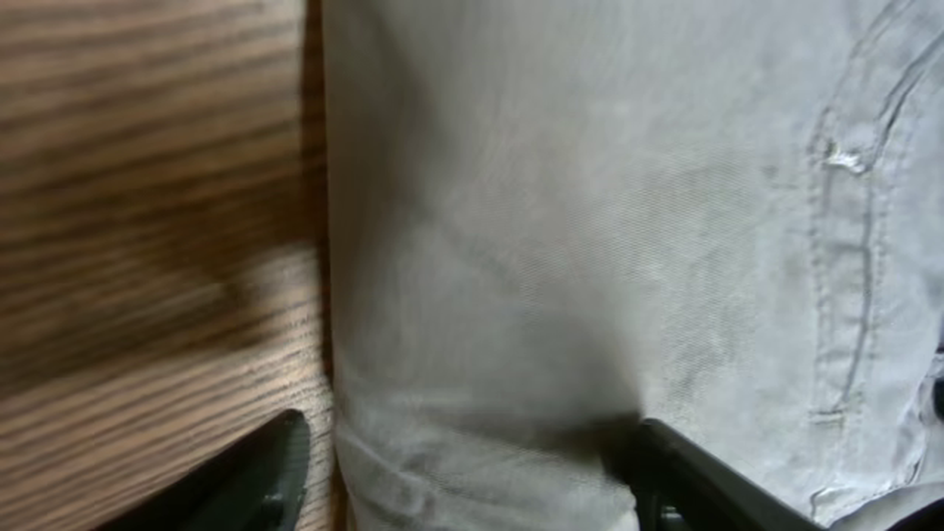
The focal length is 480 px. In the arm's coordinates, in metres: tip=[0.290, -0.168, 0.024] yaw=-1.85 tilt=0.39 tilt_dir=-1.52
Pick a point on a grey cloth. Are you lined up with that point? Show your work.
Grey cloth: pixel (590, 223)
Spot straight below the gripper: (444, 394)
Offset right in the picture: about 0.036 m
Offset up in the picture: about 0.036 m
Picture right, in the arm's axes = (cos(yaw), sin(yaw)) = (cos(-1.85), sin(-1.85)) = (-0.276, -0.961)
Picture up, in the arm's axes = (-sin(yaw), cos(yaw)) = (0.961, -0.276)
Move = offset right * picture right + offset up * picture up = 0.036 * (-0.276, -0.961) + 0.036 * (0.961, -0.276) = (0.025, -0.045) m
Goal = tip + move = (0.290, -0.168) + (0.025, -0.045) = (0.315, -0.213) m
Length of the move = sqrt(0.025^2 + (-0.045)^2) = 0.051 m
Lined up (within 0.02 m)? 0.051 >= 0.02, so no
